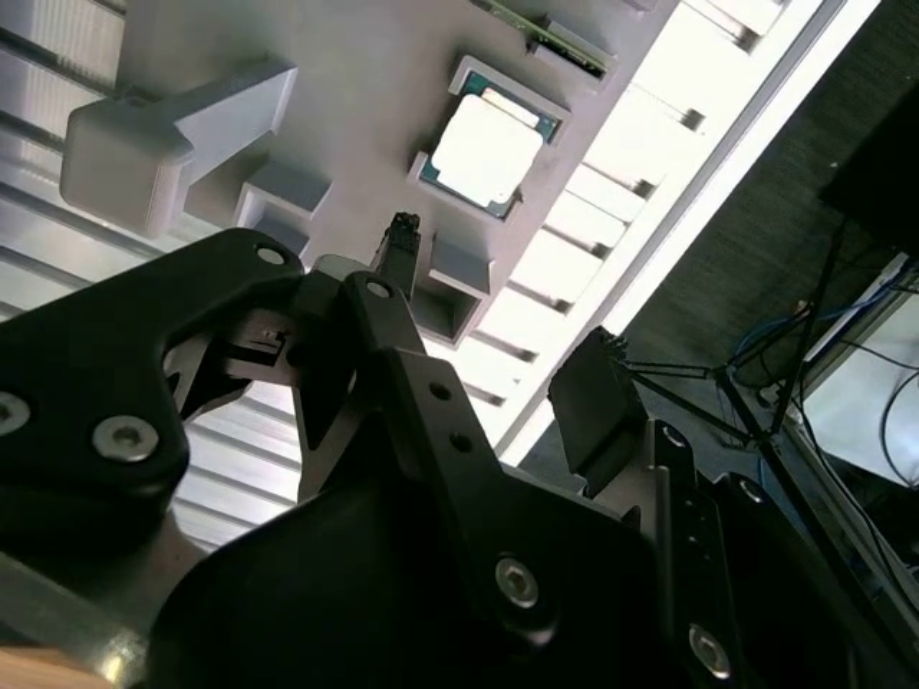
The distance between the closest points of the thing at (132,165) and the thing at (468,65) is 7.1 centimetres.
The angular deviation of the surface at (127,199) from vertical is 88 degrees.
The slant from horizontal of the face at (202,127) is 88 degrees.
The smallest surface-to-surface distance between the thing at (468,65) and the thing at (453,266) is 7.3 centimetres.
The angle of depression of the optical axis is 56 degrees.
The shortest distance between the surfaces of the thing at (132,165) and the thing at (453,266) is 9.3 centimetres.
